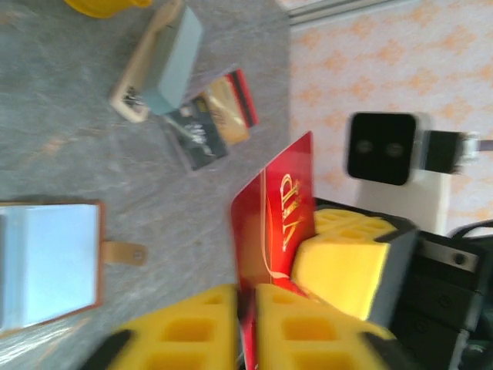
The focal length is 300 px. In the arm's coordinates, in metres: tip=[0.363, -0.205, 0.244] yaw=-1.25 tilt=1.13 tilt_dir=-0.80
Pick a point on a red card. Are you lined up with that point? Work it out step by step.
Red card: at (281, 200)
Spot straight below the gripper: left of the image
Offset right in the image ≈ 0.013 m
Offset up in the image ≈ 0.029 m
Image right, in the arm's axes = (cos(yaw), sin(yaw)) = (cos(-1.25), sin(-1.25)) = (0.315, -0.949)
Image up, in the arm's axes = (-sin(yaw), cos(yaw)) = (0.949, 0.315)
Move = offset right × image right + offset up × image up = 0.013 × (0.315, -0.949) + 0.029 × (0.949, 0.315) = (0.032, -0.003) m
New position = tip + move = (0.363, -0.205) + (0.032, -0.003) = (0.395, -0.208) m
Length of the move = √(0.032² + (-0.003)²) = 0.032 m
Lined up (within 0.02 m)? 0.032 ≥ 0.02, so no
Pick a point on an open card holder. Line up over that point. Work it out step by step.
Open card holder: at (46, 262)
Spot straight below the gripper: left of the image
Offset right in the image ≈ 0.057 m
Offset up in the image ≈ -0.034 m
Image right, in the arm's axes = (cos(yaw), sin(yaw)) = (cos(-1.25), sin(-1.25)) = (0.315, -0.949)
Image up, in the arm's axes = (-sin(yaw), cos(yaw)) = (0.949, 0.315)
Move = offset right × image right + offset up × image up = 0.057 × (0.315, -0.949) + (-0.034) × (0.949, 0.315) = (-0.014, -0.065) m
New position = tip + move = (0.363, -0.205) + (-0.014, -0.065) = (0.349, -0.270) m
Length of the move = √((-0.014)² + (-0.065)²) = 0.066 m
Lined up to begin with (within 0.02 m)? 0.066 ≥ 0.02, so no
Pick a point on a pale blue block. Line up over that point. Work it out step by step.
Pale blue block: at (169, 54)
Spot straight below the gripper: left of the image
Offset right in the image ≈ 0.154 m
Offset up in the image ≈ 0.158 m
Image right, in the arm's axes = (cos(yaw), sin(yaw)) = (cos(-1.25), sin(-1.25)) = (0.315, -0.949)
Image up, in the arm's axes = (-sin(yaw), cos(yaw)) = (0.949, 0.315)
Move = offset right × image right + offset up × image up = 0.154 × (0.315, -0.949) + 0.158 × (0.949, 0.315) = (0.198, -0.096) m
New position = tip + move = (0.363, -0.205) + (0.198, -0.096) = (0.561, -0.301) m
Length of the move = √(0.198² + (-0.096)²) = 0.220 m
Lined up to begin with (within 0.02 m)? 0.220 ≥ 0.02, so no
